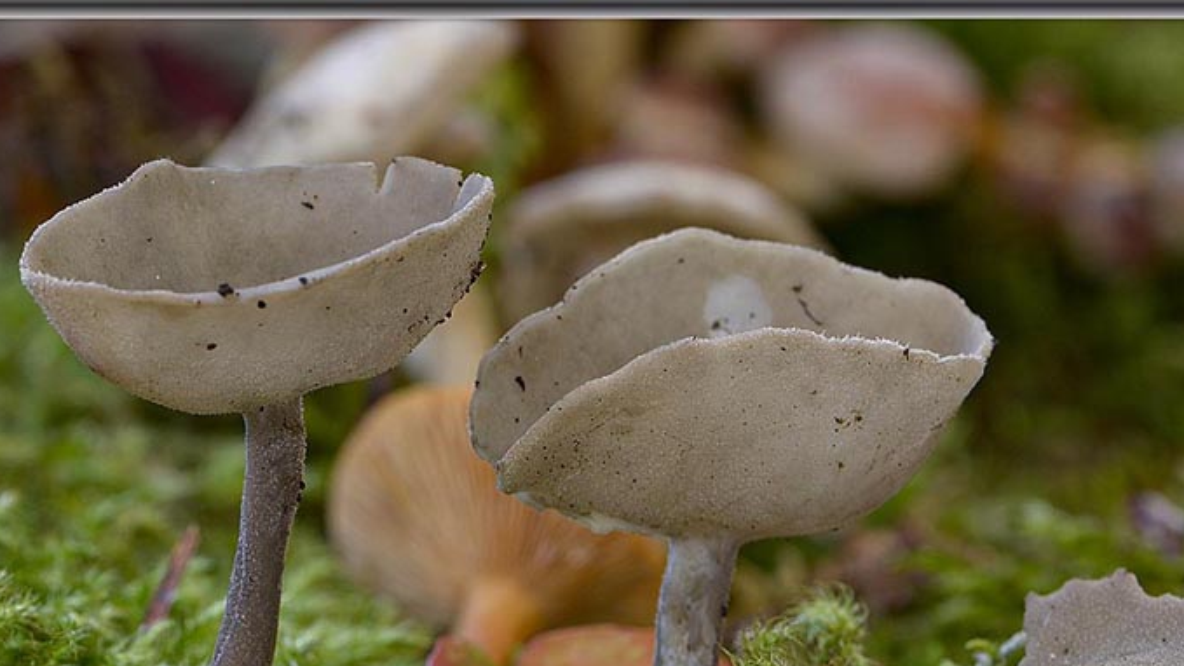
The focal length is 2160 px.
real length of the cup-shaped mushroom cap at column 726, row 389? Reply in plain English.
Measured along its longest side, the cup-shaped mushroom cap at column 726, row 389 is about 3 cm.
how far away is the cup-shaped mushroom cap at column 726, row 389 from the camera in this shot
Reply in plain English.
Relative to the camera, the cup-shaped mushroom cap at column 726, row 389 sits at a depth of 11 cm.
